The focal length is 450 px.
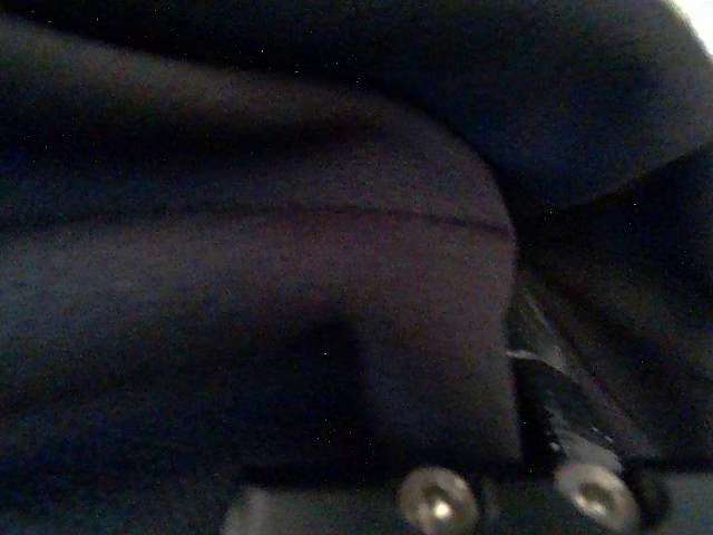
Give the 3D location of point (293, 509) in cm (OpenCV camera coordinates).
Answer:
(-0.7, 2.9, 5.2)

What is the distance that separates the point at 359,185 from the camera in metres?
0.059

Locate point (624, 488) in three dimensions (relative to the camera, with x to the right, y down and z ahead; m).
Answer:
(0.033, 0.028, 0.055)

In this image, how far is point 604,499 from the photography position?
0.181 feet

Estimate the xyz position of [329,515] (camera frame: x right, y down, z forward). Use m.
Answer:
(-0.003, 0.030, 0.052)

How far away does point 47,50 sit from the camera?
66 mm

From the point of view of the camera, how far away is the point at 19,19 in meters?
0.068

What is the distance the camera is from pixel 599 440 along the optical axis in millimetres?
64

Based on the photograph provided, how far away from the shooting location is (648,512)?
55mm

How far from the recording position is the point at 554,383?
0.228 feet

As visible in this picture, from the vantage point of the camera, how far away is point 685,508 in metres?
0.056

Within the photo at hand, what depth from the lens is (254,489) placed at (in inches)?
2.10
